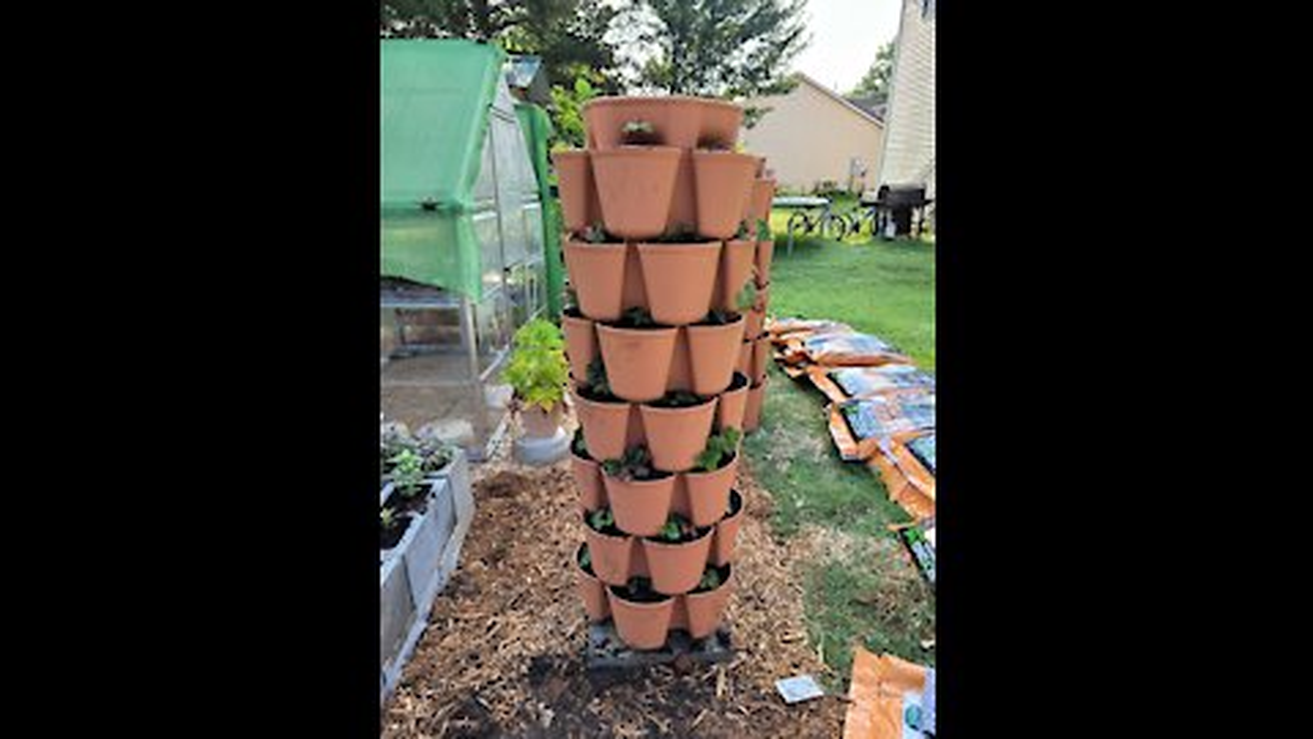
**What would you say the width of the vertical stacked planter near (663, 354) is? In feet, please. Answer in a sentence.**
The physical width of the vertical stacked planter near (663, 354) comes out to 1.5ft.

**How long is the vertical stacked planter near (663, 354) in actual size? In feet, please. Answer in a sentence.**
Measured end to end, the vertical stacked planter near (663, 354) is approximately 4.4ft.

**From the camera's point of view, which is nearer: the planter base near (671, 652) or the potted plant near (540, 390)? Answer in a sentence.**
Out of the planter base near (671, 652) and the potted plant near (540, 390), closest to the camera is the planter base.

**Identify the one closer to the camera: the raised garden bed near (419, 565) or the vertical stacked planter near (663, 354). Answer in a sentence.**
Between the raised garden bed near (419, 565) and the vertical stacked planter near (663, 354), the one closer to the camera is the vertical stacked planter.

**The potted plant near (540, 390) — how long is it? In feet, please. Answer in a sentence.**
The longest measurement of the potted plant near (540, 390) is around 2.0ft.

